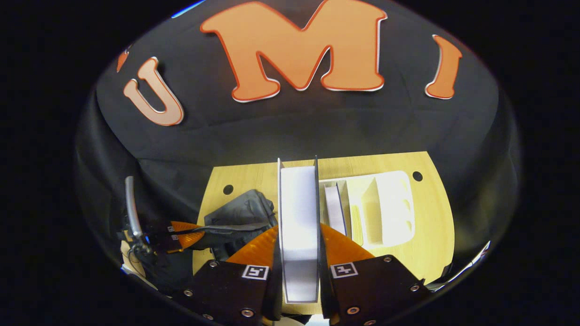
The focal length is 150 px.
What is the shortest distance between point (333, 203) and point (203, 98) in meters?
0.445

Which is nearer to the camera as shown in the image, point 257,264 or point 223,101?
point 257,264

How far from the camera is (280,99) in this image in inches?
13.95

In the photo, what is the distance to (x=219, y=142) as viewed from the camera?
536 mm

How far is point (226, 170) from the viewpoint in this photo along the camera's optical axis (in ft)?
2.459

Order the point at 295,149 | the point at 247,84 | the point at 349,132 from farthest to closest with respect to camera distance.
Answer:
1. the point at 295,149
2. the point at 349,132
3. the point at 247,84

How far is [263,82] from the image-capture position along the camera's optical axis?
0.977ft

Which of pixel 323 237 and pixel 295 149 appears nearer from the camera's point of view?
pixel 323 237

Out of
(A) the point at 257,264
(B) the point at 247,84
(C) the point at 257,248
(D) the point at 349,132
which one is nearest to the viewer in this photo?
(A) the point at 257,264

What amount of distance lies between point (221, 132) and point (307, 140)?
30.5 cm

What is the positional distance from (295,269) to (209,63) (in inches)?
16.67

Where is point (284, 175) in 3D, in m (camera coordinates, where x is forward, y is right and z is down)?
(0.138, -0.005, 0.013)

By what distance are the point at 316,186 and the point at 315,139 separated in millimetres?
416

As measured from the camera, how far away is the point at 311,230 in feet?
0.376

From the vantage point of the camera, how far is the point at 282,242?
11.1 centimetres

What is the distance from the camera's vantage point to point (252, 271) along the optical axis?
0.061 metres

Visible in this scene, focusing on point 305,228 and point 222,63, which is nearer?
point 305,228

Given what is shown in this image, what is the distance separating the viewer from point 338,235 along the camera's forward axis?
108mm

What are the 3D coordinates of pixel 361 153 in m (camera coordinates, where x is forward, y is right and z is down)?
(0.601, 0.308, -0.049)

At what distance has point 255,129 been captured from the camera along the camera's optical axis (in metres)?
0.477

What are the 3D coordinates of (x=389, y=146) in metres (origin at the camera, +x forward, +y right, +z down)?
(0.535, 0.418, -0.081)

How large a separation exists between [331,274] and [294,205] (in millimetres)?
75

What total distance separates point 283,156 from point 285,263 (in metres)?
0.564
